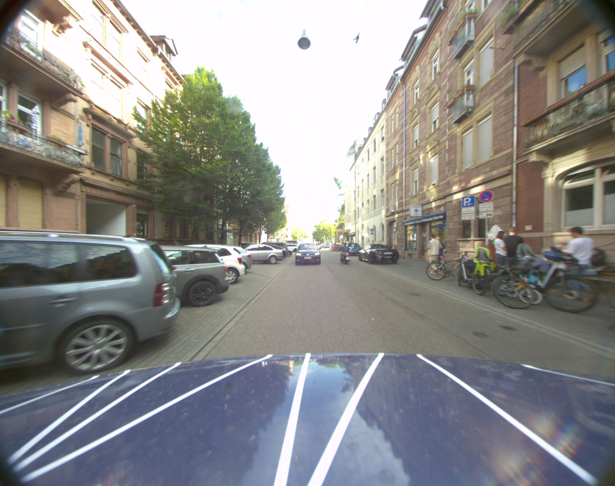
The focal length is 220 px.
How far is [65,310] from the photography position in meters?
2.40

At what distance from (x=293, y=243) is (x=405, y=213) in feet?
75.9

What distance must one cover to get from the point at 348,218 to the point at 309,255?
97.4ft

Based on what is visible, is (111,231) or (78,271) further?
(111,231)

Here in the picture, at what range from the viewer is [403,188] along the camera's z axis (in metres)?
18.5

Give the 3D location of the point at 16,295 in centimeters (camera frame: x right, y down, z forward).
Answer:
(-298, 51, 220)

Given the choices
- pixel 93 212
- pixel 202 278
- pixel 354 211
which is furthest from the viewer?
pixel 354 211

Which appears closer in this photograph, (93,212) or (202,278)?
(202,278)

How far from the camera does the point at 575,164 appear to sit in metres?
6.55

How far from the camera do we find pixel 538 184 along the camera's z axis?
7622 mm

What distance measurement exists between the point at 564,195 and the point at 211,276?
438 inches

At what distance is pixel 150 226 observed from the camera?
16.2 metres

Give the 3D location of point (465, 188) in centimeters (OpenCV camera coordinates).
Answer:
(784, -283, 1077)

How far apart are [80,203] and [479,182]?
19659 mm

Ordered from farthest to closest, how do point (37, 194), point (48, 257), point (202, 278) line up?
point (37, 194)
point (202, 278)
point (48, 257)

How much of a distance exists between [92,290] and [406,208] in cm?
1923

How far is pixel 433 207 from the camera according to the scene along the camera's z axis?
46.4 feet

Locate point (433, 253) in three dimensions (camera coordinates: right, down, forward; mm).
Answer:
(5424, 357, 9420)

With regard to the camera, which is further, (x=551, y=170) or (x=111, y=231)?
(x=111, y=231)

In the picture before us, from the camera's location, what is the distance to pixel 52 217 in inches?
388

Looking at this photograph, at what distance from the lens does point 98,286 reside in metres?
2.58

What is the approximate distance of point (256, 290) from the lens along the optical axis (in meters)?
7.65

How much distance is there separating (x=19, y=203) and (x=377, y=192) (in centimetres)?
2672
